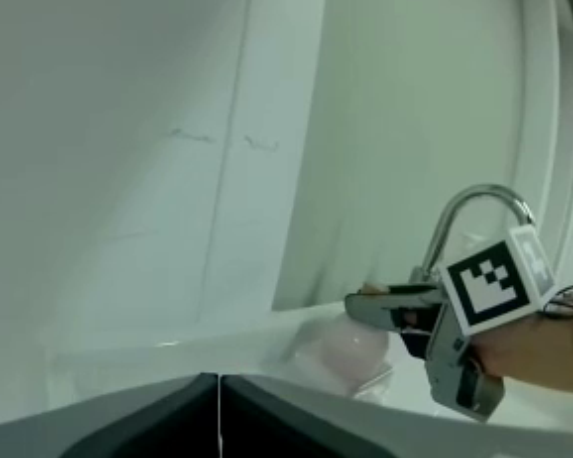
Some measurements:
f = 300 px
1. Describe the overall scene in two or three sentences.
A pale, mostly white area with smooth panels fills the view, with a curved metal faucet on the right. A hand-held grey gripper with a patterned marker cube reaches in from the right, beside a pale pinkish rounded object. The dark fingers of the camera's own gripper show at the bottom edge.
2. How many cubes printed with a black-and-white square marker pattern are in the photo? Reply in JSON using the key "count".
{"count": 1}
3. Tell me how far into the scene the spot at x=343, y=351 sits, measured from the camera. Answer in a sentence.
The estimated depth of the spot at x=343, y=351 from the camera is 0.343 metres.
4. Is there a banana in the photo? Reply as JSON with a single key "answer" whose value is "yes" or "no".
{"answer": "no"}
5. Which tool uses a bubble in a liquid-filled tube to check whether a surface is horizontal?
A spirit level
